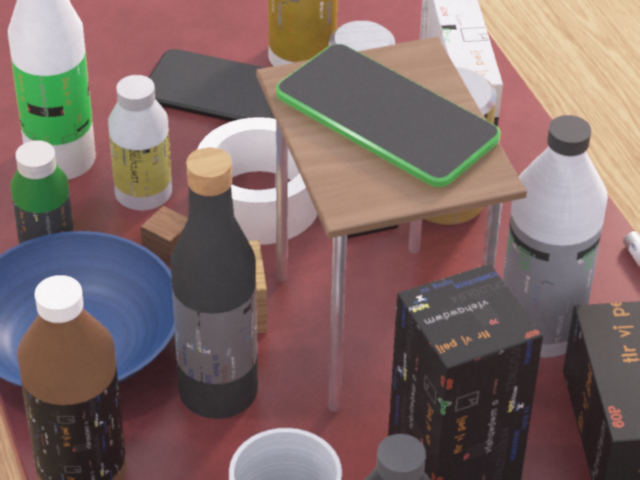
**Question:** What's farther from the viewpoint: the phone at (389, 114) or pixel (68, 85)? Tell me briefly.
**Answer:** Of the phone at (389, 114) and pixel (68, 85), the one farther from the camera is pixel (68, 85).

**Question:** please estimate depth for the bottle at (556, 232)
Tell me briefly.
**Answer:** The bottle at (556, 232) is at a depth of 1.26 m.

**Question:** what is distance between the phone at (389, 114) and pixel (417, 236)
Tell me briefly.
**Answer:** Taking depth into account, the phone at (389, 114) and pixel (417, 236) are 0.21 m apart.

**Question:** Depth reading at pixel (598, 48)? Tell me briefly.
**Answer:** Pixel (598, 48) has a depth from the camera of 2.63 m.

